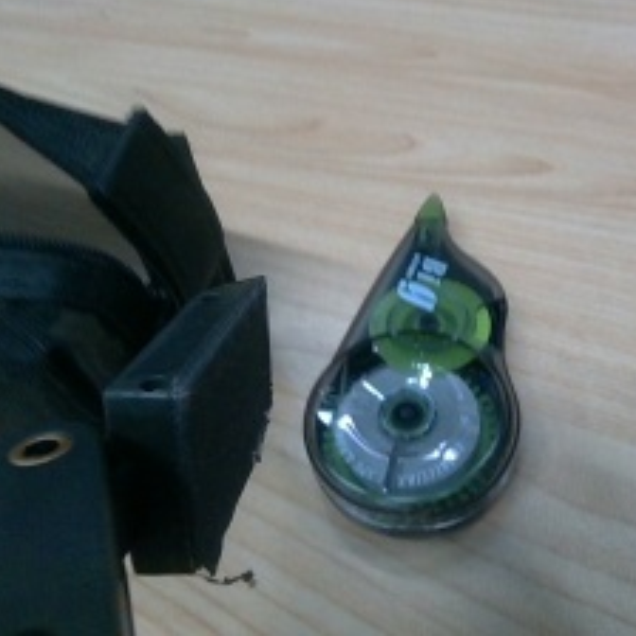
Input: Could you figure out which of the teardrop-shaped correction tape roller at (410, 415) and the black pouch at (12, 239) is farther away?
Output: the teardrop-shaped correction tape roller
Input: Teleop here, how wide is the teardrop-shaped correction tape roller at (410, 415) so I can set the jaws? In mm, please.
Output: 48 mm
